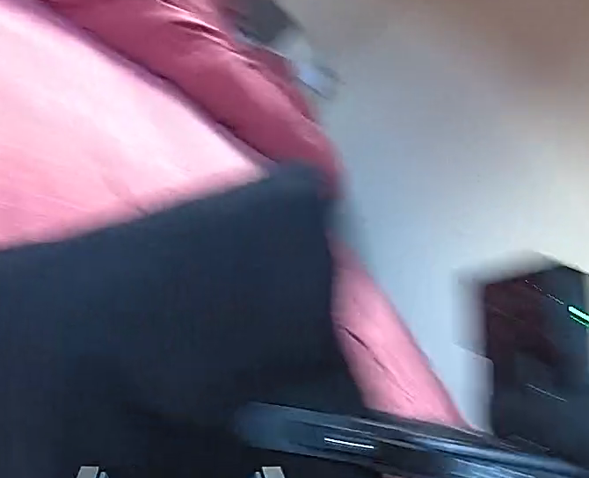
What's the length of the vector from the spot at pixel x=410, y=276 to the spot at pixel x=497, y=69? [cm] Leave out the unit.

104.1

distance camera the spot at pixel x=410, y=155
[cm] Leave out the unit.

228.7

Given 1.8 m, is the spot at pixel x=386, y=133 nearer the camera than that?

no

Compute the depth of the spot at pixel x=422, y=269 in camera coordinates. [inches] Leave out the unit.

81.4

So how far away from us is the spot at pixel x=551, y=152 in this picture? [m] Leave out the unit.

2.003

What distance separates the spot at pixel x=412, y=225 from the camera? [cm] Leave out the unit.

216.6

